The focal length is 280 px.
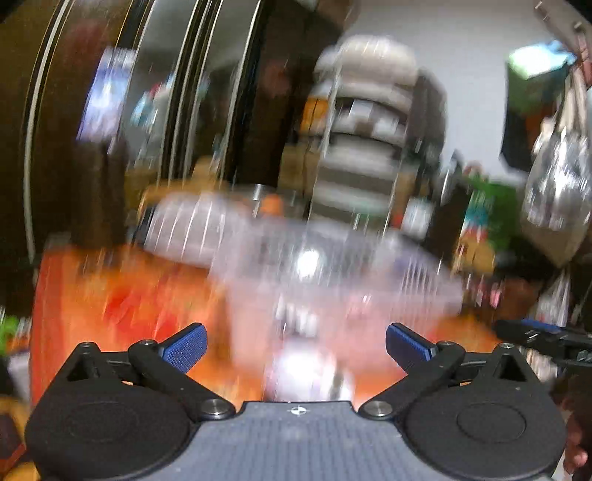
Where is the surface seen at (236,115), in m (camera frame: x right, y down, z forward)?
(-0.285, -0.701, 1.170)

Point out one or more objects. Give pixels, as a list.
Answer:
- white domed mesh cover [185, 229]

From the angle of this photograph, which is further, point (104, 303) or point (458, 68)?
point (458, 68)

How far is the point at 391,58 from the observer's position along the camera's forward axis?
53.8cm

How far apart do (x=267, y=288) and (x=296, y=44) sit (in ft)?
5.141

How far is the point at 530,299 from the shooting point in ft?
1.315

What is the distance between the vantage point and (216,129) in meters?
1.153

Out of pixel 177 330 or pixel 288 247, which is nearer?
pixel 177 330

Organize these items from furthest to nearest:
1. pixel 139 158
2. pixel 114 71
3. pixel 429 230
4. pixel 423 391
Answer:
pixel 139 158 > pixel 114 71 > pixel 429 230 > pixel 423 391

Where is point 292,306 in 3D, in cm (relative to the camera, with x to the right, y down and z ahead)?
(-0.3, 4.2, 26.0)

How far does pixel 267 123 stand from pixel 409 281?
1.234 metres

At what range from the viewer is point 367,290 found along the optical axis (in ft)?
0.826

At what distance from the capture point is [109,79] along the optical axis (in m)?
0.651

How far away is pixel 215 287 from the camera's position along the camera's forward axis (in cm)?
46.4

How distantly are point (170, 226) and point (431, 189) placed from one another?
57.6 cm

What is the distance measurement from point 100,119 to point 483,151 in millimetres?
1675

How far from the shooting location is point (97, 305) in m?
0.337

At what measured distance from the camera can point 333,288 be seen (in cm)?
24.7
